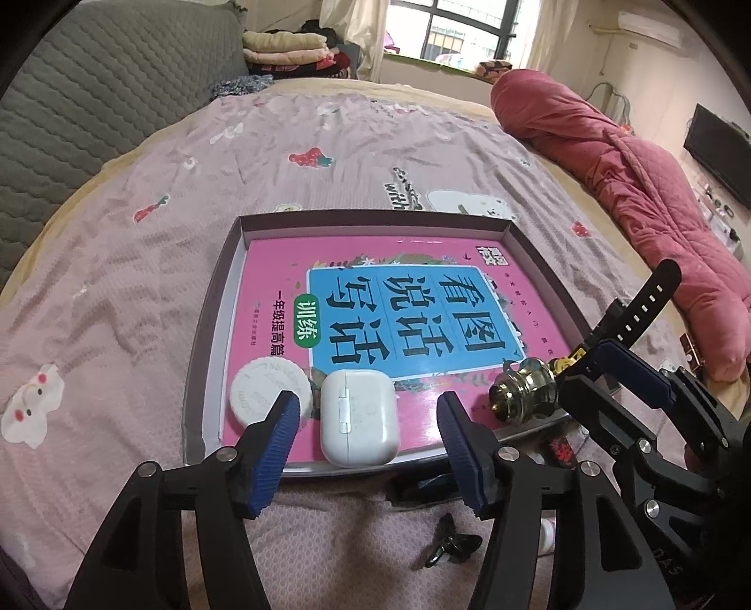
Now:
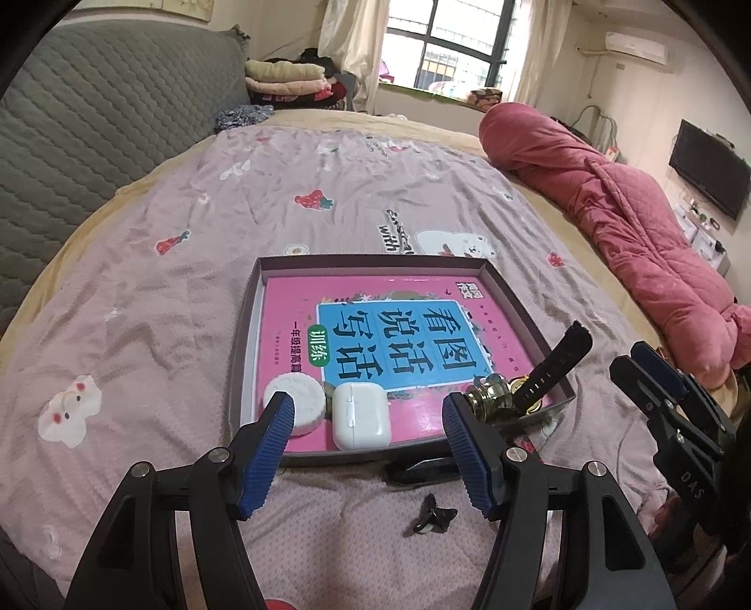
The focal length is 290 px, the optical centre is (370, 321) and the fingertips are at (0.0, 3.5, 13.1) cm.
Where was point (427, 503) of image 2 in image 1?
[443, 527]
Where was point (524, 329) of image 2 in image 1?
[558, 303]
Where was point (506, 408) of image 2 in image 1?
[549, 402]
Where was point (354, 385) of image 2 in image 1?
[350, 373]
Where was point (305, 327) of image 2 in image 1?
[291, 297]
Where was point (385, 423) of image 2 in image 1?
[392, 423]
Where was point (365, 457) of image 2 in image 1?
[364, 470]
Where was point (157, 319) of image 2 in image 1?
[121, 295]
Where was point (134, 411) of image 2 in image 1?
[92, 405]
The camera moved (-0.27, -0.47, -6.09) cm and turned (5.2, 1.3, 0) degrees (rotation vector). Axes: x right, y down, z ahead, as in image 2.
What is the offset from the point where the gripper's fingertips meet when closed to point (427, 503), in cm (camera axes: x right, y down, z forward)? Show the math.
In image 1: (443, 527)
Lens distortion: too large to triangulate
Depth ≈ 19.1 cm
Right of the camera ≈ 4.4 cm
Down from the camera ≈ 14.2 cm
Offset = (right, down, depth) - fingertips = (4.4, 14.2, 19.1) - (0.0, 3.5, 13.1) = (4.4, 10.7, 6.0) cm
Between the fingers? no
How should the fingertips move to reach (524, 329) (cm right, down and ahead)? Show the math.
In image 1: (558, 303)
Lens distortion: too large to triangulate
Depth ≈ 30.4 cm
Right of the camera ≈ 17.9 cm
Down from the camera ≈ 0.8 cm
Offset = (right, down, depth) - fingertips = (17.9, 0.8, 30.4) - (0.0, 3.5, 13.1) = (17.9, -2.7, 17.3) cm
Between the fingers? no
